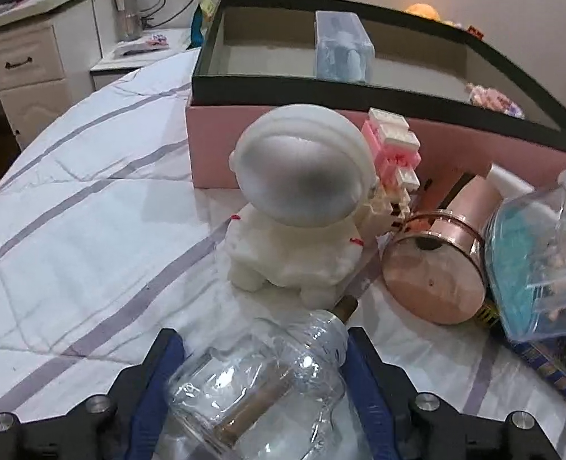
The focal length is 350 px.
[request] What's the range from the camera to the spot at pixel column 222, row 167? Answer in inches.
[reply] 6.4 in
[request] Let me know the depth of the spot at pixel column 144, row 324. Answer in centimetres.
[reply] 11.6 cm
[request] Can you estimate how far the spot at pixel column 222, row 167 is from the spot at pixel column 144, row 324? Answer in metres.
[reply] 0.084 m
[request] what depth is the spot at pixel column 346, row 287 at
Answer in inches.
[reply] 5.4 in
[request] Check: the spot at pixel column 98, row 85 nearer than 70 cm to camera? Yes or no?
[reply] no
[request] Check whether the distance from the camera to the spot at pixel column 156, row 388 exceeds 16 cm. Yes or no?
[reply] no
